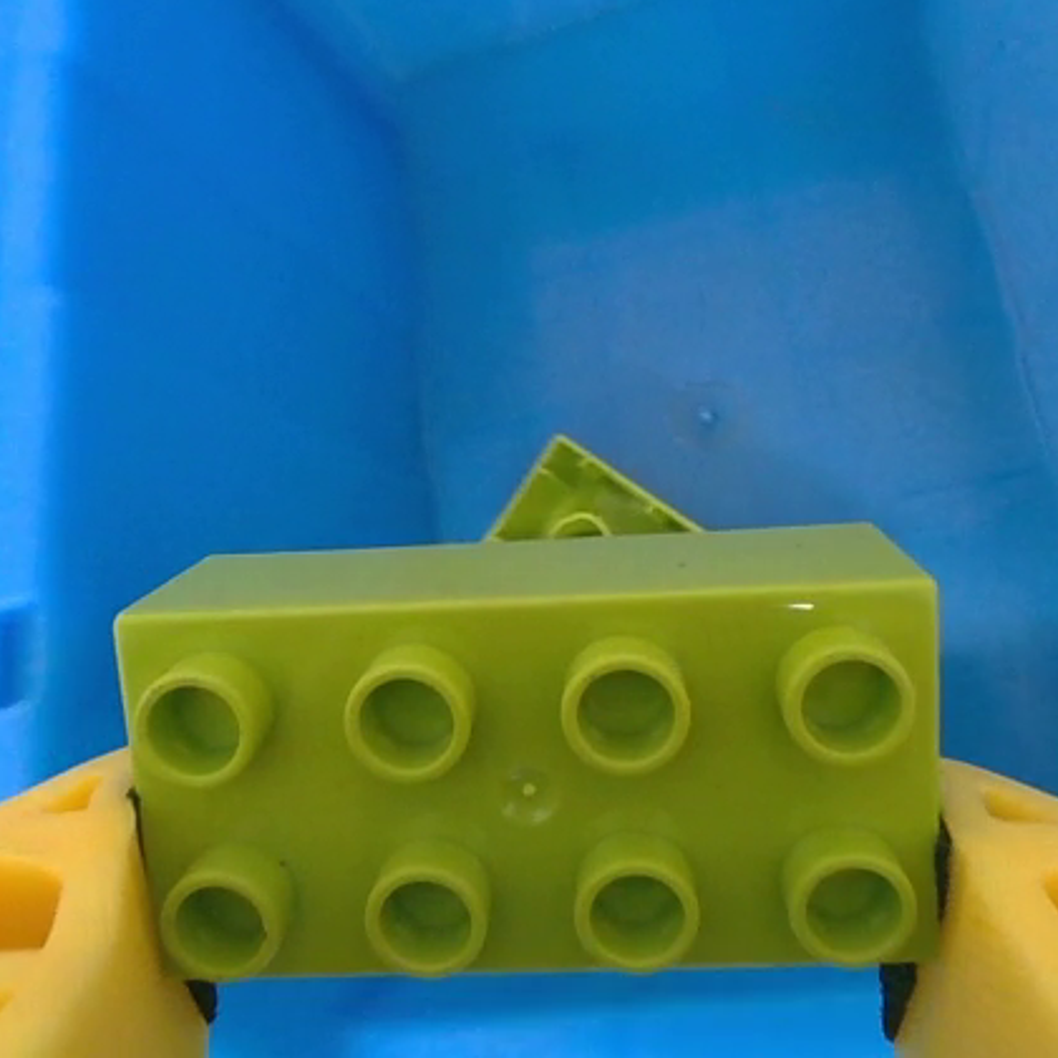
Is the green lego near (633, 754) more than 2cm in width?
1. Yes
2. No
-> 1. Yes
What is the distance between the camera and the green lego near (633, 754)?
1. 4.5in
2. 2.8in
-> 2. 2.8in
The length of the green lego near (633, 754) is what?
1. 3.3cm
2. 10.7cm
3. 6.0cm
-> 3. 6.0cm
